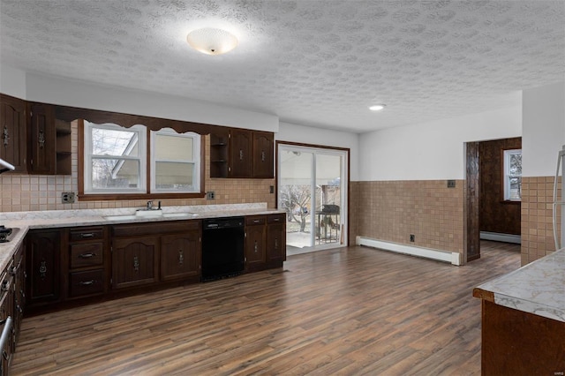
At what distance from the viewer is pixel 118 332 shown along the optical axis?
2727 mm

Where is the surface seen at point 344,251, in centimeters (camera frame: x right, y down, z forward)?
(118, 121, 610)

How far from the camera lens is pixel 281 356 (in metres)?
2.35

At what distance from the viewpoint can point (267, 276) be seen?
14.4 ft

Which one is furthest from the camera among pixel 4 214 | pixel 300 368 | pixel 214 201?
pixel 214 201

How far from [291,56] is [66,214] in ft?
9.89

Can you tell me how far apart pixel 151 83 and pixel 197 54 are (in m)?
1.08

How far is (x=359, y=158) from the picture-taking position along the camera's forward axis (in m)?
6.89

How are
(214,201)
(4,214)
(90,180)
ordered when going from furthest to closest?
1. (214,201)
2. (90,180)
3. (4,214)

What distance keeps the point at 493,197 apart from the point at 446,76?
525cm

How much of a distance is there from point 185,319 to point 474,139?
479 cm

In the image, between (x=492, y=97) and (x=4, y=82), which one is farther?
(x=492, y=97)

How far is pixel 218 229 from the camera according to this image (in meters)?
4.18

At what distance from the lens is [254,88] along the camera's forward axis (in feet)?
12.4

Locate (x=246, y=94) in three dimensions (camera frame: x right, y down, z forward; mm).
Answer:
(-447, -1164, 4027)

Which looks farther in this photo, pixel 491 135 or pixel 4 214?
pixel 491 135

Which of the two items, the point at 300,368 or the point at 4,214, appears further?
the point at 4,214

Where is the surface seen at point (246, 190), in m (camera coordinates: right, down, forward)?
(-0.57, 0.03, 5.11)

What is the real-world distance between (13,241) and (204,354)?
1583 millimetres

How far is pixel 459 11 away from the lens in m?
2.11

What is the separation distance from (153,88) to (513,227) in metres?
7.53

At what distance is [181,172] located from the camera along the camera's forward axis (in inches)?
180

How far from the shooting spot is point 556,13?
6.93 ft
